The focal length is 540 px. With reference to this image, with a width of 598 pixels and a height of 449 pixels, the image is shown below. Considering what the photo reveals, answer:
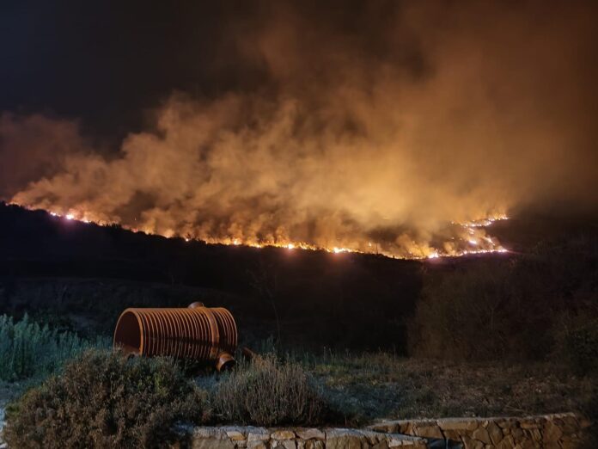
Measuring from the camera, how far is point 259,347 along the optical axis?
52.5 ft

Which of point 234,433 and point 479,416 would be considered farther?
point 479,416

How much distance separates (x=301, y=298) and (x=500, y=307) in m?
14.5

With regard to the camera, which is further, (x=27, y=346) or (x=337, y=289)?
(x=337, y=289)

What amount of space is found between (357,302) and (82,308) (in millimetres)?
12848

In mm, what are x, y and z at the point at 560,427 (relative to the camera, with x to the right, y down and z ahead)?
(3372, 2608, 6941)

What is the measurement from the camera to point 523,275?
14.4 meters

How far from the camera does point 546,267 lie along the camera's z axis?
14.4 m

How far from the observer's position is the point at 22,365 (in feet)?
31.8

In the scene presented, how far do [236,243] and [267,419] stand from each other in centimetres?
3316

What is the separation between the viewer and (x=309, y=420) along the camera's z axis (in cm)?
632

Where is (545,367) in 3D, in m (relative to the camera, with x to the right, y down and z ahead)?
(4.85, 2.82, 10.62)

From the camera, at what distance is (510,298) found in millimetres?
14219

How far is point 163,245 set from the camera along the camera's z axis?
3825 centimetres

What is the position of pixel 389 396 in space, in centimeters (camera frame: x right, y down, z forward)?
(142, 270, 845)

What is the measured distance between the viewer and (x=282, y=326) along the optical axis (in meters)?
22.4

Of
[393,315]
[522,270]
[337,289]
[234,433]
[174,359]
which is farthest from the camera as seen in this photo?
[337,289]

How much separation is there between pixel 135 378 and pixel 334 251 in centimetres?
3085

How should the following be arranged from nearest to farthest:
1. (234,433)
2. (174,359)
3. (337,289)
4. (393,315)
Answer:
(234,433)
(174,359)
(393,315)
(337,289)

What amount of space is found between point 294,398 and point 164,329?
434 centimetres

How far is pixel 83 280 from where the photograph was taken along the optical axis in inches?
1016

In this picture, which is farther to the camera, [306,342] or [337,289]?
[337,289]

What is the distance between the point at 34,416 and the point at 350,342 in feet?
50.7
